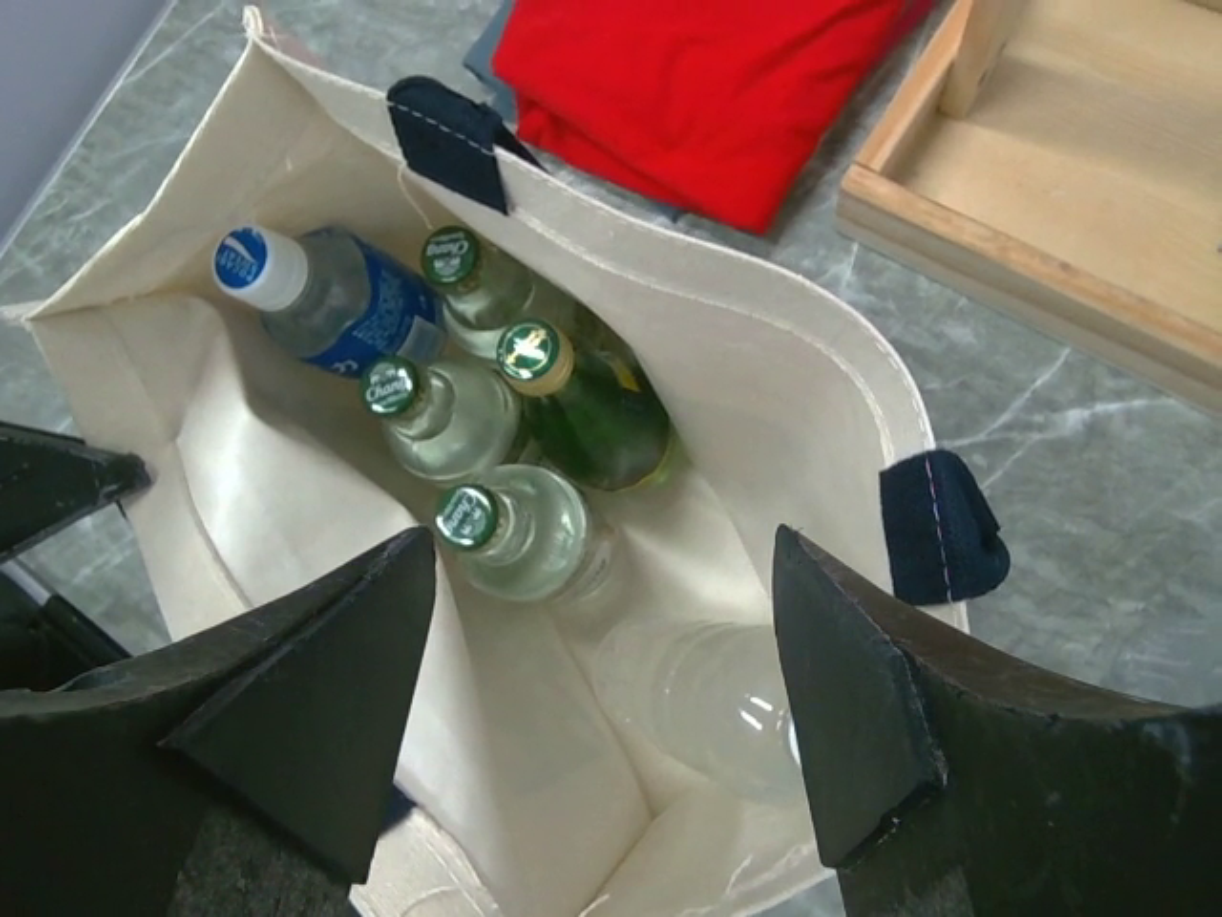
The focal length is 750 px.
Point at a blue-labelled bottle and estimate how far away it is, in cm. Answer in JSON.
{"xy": [337, 300], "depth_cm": 31.8}
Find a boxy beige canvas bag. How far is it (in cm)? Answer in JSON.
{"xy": [548, 816], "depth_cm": 29.5}
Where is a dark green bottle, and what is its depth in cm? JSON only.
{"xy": [596, 415], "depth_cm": 34.4}
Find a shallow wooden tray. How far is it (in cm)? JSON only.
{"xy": [1062, 201], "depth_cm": 43.6}
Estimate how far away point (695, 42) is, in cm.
44.9
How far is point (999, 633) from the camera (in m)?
0.406
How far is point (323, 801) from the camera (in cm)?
9.7
